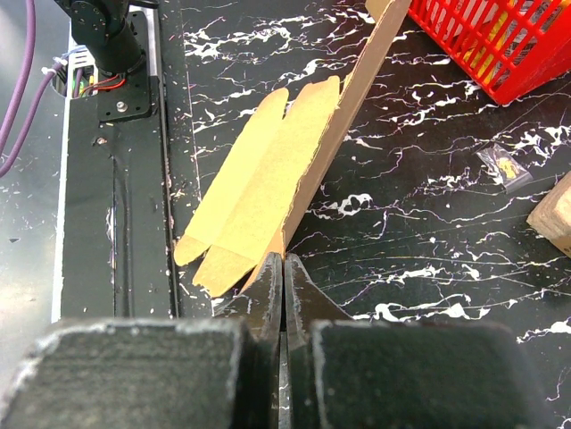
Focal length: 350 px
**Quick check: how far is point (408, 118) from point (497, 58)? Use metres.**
Somewhere around 0.120 metres.

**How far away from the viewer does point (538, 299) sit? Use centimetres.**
It's about 37.2 centimetres away.

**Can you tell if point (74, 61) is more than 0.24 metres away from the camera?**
Yep.

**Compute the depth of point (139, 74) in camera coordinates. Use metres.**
Depth: 0.487 metres.

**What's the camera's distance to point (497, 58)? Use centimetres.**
About 41.6 centimetres.

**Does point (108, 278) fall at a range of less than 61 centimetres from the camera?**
Yep.

